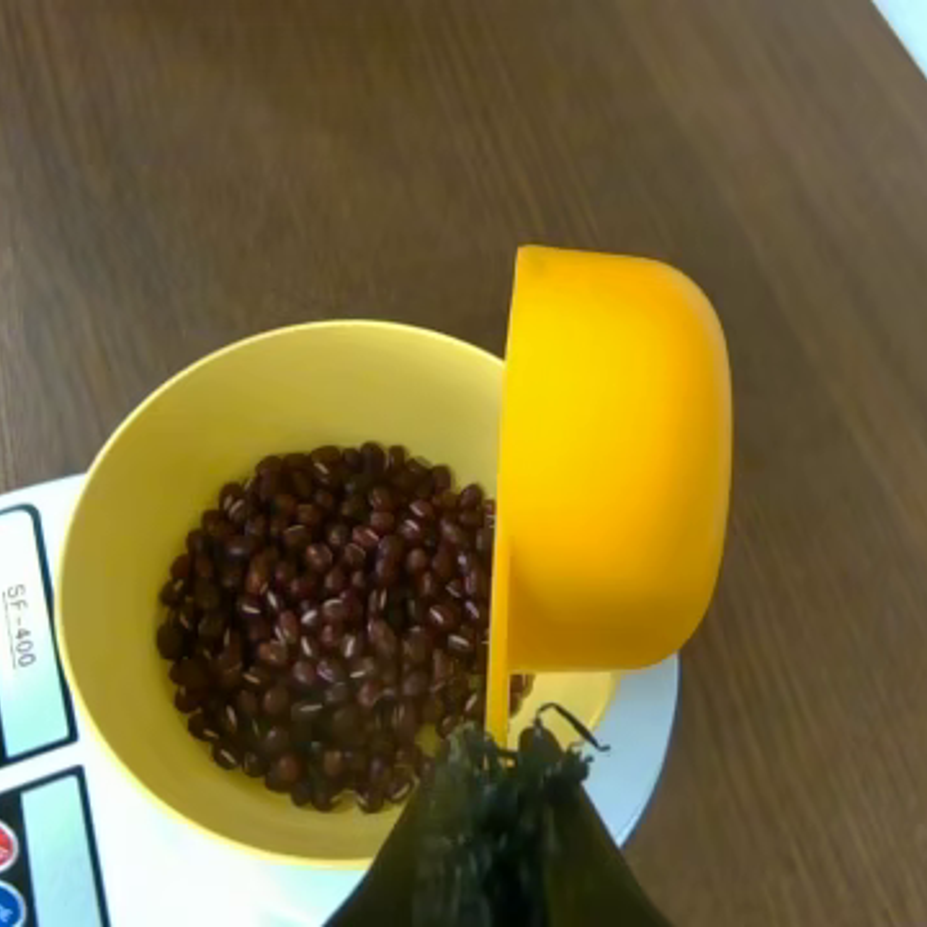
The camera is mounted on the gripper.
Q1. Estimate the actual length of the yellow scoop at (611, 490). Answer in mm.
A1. 56 millimetres

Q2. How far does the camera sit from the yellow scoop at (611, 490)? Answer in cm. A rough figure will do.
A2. 10 centimetres

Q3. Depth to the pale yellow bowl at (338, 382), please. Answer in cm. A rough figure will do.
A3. 21 centimetres

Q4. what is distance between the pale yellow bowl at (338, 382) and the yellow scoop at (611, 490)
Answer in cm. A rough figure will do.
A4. 13 centimetres

